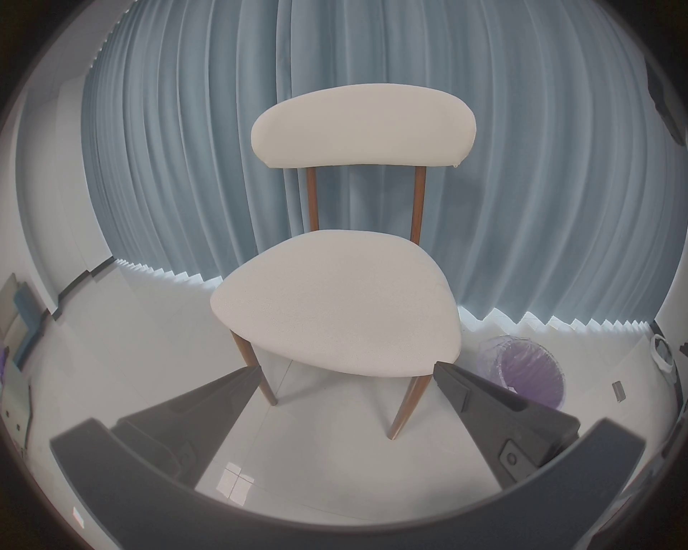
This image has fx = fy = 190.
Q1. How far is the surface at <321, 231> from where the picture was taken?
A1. Roughly 19.8 in from the viewpoint.

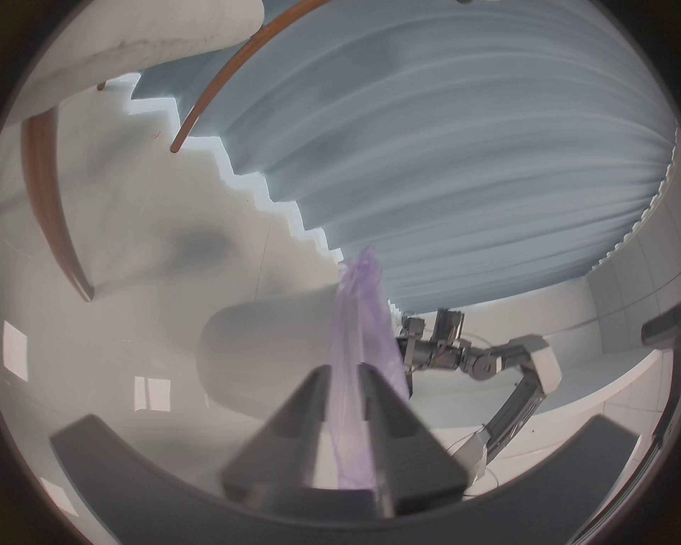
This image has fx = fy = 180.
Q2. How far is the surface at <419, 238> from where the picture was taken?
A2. Roughly 35.3 in from the viewpoint.

